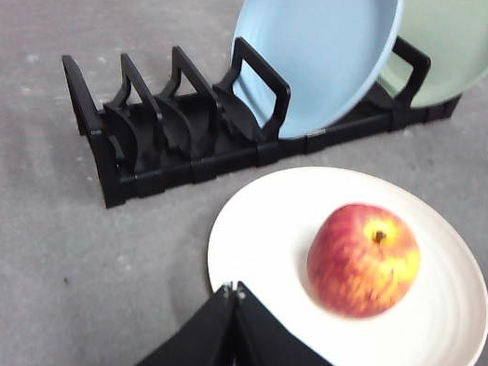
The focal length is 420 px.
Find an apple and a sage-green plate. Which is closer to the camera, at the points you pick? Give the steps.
Apple: pixel (363, 258), depth ≈ 26.9 cm
Sage-green plate: pixel (465, 27), depth ≈ 43.8 cm
Depths: 26.9 < 43.8
Closer: apple
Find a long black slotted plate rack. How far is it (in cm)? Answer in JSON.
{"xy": [177, 144], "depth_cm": 39.9}
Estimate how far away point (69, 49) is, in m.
0.537
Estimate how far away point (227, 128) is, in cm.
41.8
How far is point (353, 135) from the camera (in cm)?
45.3
